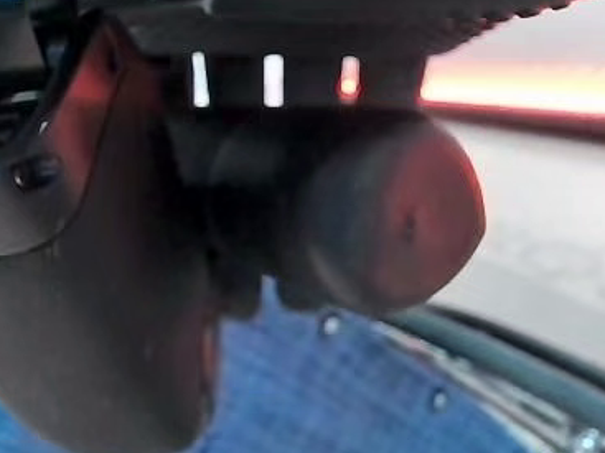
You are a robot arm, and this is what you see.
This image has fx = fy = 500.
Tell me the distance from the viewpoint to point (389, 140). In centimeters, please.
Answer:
Around 7.3 centimeters.
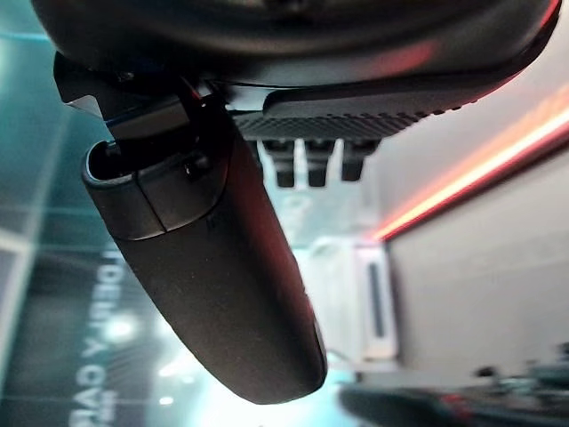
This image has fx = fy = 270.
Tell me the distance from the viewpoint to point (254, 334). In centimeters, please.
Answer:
Around 6.7 centimeters.
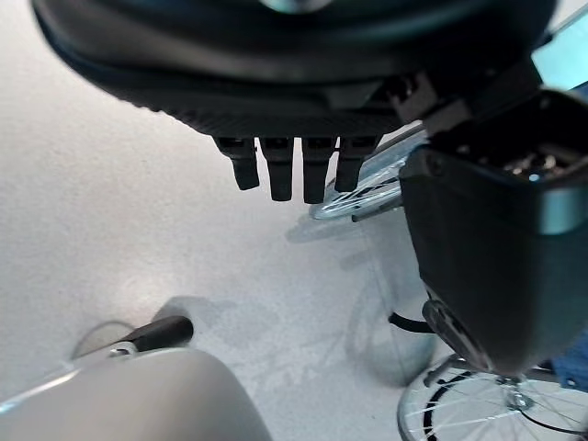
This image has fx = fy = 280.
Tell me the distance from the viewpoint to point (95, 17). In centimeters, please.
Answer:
Around 4.5 centimeters.
